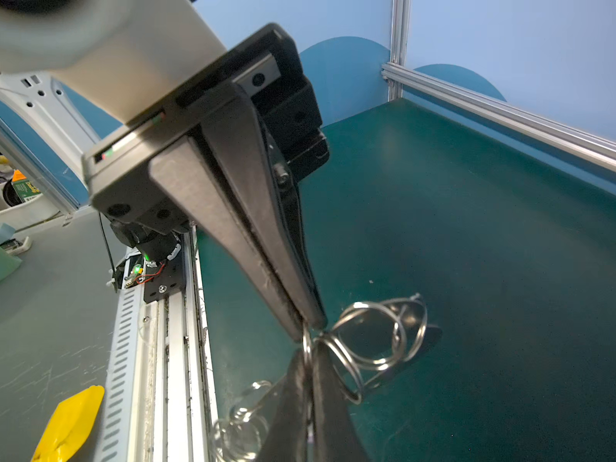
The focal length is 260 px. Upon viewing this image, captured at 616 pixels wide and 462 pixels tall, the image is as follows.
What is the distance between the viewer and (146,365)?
0.39 meters

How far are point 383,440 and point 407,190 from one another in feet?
1.32

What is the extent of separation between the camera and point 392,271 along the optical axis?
42.7 cm

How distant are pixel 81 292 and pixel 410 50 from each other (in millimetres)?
994

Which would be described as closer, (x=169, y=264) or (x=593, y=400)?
(x=593, y=400)

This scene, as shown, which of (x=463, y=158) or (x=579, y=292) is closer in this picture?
(x=579, y=292)

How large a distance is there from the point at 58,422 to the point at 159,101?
0.44 metres

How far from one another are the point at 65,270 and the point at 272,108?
2.197 ft

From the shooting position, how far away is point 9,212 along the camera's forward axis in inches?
24.93

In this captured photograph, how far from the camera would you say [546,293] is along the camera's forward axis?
36.7cm

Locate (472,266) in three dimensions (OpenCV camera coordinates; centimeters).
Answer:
(25.5, 4.9, 41.1)

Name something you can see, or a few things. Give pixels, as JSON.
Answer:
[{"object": "thin split ring", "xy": [306, 343]}]

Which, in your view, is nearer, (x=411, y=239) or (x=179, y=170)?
(x=179, y=170)

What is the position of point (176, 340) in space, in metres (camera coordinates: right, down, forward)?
(-0.203, 0.156, 0.408)

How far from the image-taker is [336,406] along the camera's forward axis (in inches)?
2.55

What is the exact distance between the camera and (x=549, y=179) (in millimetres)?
503

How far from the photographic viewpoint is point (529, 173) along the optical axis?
52.4 cm

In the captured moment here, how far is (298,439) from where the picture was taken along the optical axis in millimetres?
63
